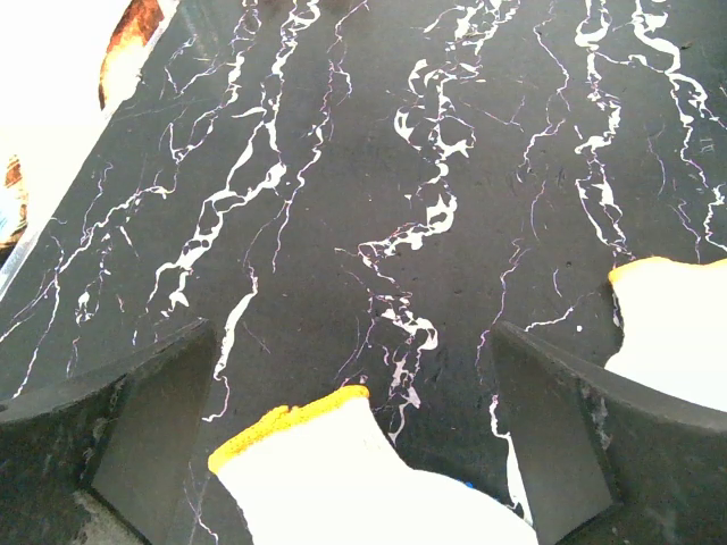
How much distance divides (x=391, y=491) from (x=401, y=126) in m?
0.215

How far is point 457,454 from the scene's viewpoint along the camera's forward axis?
19.0cm

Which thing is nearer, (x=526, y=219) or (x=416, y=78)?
(x=526, y=219)

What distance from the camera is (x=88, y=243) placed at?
0.890 ft

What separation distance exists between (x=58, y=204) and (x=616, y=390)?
0.327 meters

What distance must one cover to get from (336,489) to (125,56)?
1.425ft

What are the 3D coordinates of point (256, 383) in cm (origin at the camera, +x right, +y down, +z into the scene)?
(-4.8, 5.2, 21.6)

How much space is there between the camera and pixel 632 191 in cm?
24.5

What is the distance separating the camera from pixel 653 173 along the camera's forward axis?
24.9cm

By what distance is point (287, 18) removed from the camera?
1.190 ft

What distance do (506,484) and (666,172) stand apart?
19.5 centimetres

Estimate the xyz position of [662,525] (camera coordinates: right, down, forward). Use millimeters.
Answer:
(48, 39, 68)

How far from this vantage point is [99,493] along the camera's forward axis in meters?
0.083

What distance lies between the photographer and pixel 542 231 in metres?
0.239

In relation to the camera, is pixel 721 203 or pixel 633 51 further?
pixel 633 51

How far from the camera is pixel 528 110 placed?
0.927 feet

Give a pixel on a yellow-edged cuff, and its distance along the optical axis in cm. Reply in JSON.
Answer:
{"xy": [329, 453], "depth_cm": 18.3}

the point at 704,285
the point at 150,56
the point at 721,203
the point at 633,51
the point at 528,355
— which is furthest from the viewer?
the point at 150,56
